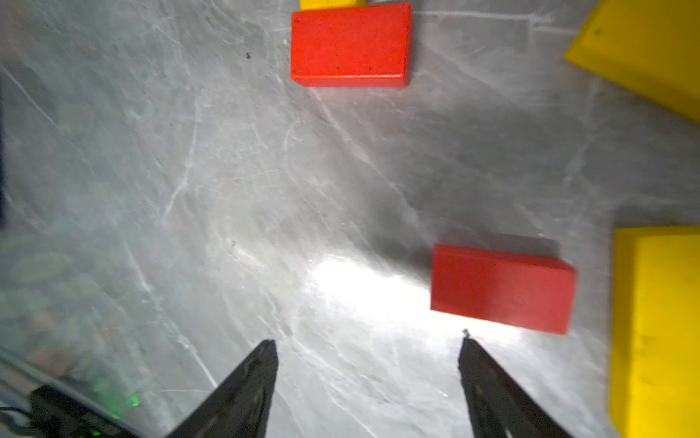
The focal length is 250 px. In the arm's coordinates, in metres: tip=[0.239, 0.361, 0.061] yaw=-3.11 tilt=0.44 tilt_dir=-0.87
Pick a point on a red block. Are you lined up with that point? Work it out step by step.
Red block: pixel (504, 288)
Where the gripper would land: (383, 296)
Error right in the image ≈ 0.059 m
Error up in the image ≈ 0.017 m
Image right, in the arm's axes = (cos(yaw), sin(yaw)) = (cos(-3.11), sin(-3.11)) = (-1.000, -0.032)
Image up, in the arm's axes = (-sin(yaw), cos(yaw)) = (0.032, -1.000)
Move = error right × image right + error up × image up = 0.059 × (-1.000, -0.032) + 0.017 × (0.032, -1.000) = (-0.058, -0.019) m
Goal = tip + move = (0.239, 0.361) + (-0.058, -0.019) = (0.181, 0.342) m
Length of the move = √((-0.058)² + (-0.019)²) = 0.061 m
Lined up (within 0.02 m)? 0.061 ≥ 0.02, so no
